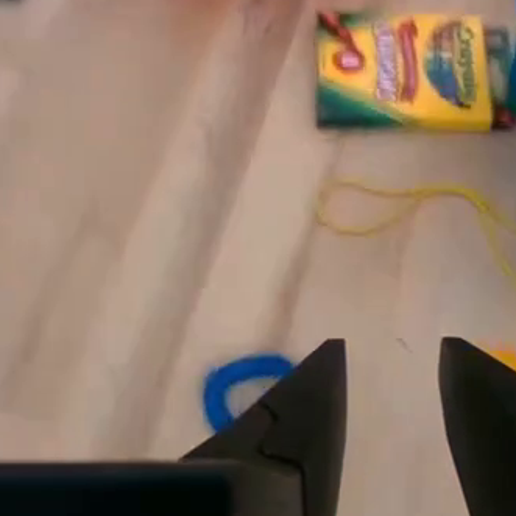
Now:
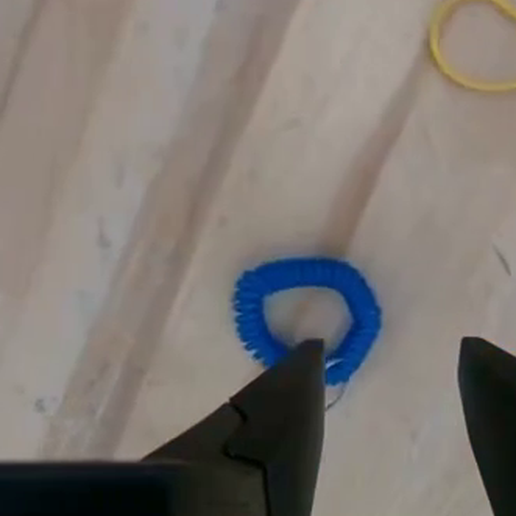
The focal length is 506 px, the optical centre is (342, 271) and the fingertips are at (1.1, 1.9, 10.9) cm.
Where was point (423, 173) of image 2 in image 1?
[328, 289]
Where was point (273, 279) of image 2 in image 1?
[231, 375]
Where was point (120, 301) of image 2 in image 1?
[121, 410]
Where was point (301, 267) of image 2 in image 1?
[249, 361]
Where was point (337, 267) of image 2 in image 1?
[277, 361]
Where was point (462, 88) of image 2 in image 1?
[342, 234]
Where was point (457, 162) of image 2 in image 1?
[350, 279]
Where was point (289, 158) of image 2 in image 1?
[235, 292]
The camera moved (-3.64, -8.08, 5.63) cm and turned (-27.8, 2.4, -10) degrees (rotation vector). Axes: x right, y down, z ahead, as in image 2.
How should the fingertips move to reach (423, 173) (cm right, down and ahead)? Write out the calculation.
Match in image 1: (328, 289)
Lens distortion: small
Corrected for the turn = (328, 289) rotated by (27.8, -2.4, 10) degrees = (324, 23)
Disparity in y = 23 - 173 = -150 px
Pixels from centre = 23 - 271 = -248 px
Depth = (focal length * move down - pixels from centre * move ahead) / disparity = (506 * (-8.08) - (-248) * 5.63) / (-150) = (-4088.48 - (-1396.24)) / (-150) = -2692.24 / (-150) = 17.9 cm
Right of the camera = (x - centre x) * depth / focal length = (423 - 342) * 17.9 / 506 = 2.9 cm
Down from the camera = (y - centre y) * depth / focal length = (173 - 271) * 17.9 / 506 = -3.5 cm
Offset = (right, down, depth) - fingertips = (2.9, -3.5, 17.9) - (1.1, 1.9, 10.9) = (1.8, -5.4, 7.0) cm
Between the fingers? no
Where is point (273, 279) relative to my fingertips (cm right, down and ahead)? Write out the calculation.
Match in image 1: (231, 375)
Lens distortion: small
Corrected for the turn = (231, 375) rotated by (27.8, -2.4, 10) degrees = (210, 101)
Disparity in y = 101 - 279 = -178 px
Pixels from centre = 101 - 271 = -170 px
Depth = (focal length * move down - pixels from centre * move ahead) / disparity = (506 * (-8.08) - (-170) * 5.63) / (-178) = (-4088.48 - (-957.1)) / (-178) = -3131.38 / (-178) = 17.6 cm
Right of the camera = (x - centre x) * depth / focal length = (273 - 342) * 17.6 / 506 = -2.4 cm
Down from the camera = (y - centre y) * depth / focal length = (279 - 271) * 17.6 / 506 = 0.3 cm
Offset = (right, down, depth) - fingertips = (-2.4, 0.3, 17.6) - (1.1, 1.9, 10.9) = (-3.5, -1.6, 6.7) cm
Between the fingers? no
